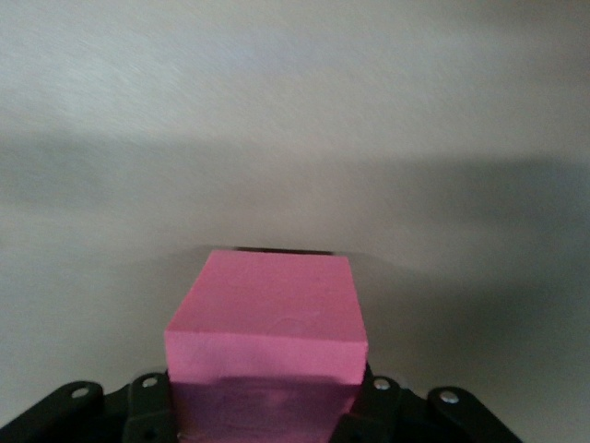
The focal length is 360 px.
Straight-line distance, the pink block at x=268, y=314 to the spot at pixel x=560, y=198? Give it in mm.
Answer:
I'd say 142 mm.
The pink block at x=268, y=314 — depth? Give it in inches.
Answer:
Depth: 4.4 in.
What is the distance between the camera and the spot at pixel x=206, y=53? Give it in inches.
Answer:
5.8 in, roughly.
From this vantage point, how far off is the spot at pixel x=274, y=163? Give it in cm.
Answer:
It's roughly 15.8 cm from the lens.
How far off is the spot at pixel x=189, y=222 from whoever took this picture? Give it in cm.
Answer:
I'd estimate 16.6 cm.
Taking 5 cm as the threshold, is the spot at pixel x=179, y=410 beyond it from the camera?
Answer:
Yes.
